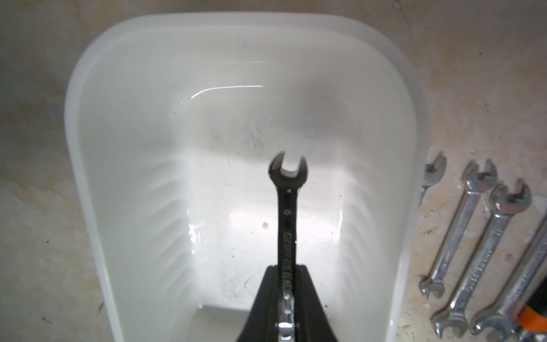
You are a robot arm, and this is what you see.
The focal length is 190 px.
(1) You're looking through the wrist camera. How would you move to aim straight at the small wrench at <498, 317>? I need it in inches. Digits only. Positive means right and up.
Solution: (8.2, -4.3)
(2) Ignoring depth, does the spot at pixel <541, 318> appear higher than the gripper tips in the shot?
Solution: no
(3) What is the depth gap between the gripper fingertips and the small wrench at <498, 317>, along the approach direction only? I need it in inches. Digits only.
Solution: 1.6
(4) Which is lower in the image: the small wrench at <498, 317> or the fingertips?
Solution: the small wrench at <498, 317>
